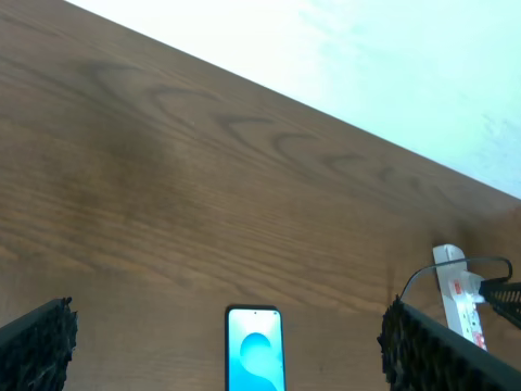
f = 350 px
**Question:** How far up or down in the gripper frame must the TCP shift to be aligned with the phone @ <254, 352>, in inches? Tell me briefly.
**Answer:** Move 10.7 in down.

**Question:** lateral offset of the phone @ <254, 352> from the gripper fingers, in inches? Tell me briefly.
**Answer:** My estimate is 1.0 in to the right.

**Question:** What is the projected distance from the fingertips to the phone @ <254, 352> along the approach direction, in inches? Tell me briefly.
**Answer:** 8.6 in forward.

